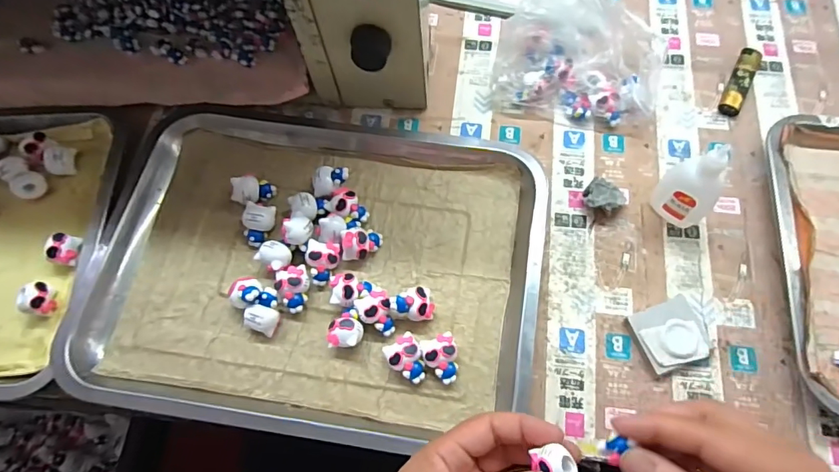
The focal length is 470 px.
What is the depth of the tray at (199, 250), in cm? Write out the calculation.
Edge pixels: (88, 268), (536, 332)
Actual size: about 36.5 cm
Apparent size = sqrt((536 - 88)^2 + (332 - 268)^2) = 453 px
Distance = focal length * actual size / apparent size = 470 * 36.5 / 453 = 37.9 cm
